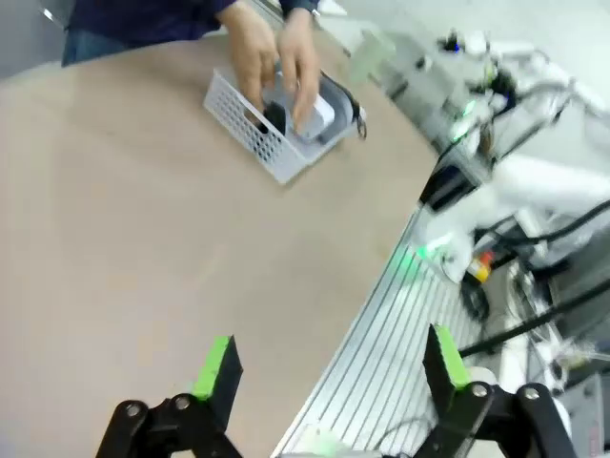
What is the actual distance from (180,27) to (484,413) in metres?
0.750

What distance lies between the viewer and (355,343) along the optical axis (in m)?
0.677

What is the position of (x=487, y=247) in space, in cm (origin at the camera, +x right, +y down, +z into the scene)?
(56.9, 0.3, 101.8)

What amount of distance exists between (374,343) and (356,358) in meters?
0.067

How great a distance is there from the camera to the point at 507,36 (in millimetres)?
2801

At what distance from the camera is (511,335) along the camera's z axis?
0.578 meters

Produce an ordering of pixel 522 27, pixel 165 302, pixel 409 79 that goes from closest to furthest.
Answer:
1. pixel 165 302
2. pixel 409 79
3. pixel 522 27

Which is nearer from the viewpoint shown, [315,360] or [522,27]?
[315,360]

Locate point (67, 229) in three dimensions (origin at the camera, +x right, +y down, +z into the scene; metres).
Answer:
(-0.268, -0.019, 0.312)

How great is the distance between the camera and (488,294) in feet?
3.624

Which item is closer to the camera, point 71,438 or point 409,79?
point 71,438

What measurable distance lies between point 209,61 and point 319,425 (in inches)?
28.03

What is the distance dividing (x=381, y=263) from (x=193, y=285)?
1.150 feet

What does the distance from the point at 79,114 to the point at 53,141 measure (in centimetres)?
6.3

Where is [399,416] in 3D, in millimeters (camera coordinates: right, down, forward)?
(184, 355, 646)

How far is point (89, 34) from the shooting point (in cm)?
47.6

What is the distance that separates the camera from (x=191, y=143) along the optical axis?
1.568 feet

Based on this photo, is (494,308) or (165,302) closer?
(165,302)

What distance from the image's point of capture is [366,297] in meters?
0.544

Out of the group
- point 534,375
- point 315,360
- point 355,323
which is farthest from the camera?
point 534,375

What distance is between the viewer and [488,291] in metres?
1.119

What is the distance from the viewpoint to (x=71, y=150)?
0.351 m

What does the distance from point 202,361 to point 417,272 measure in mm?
718
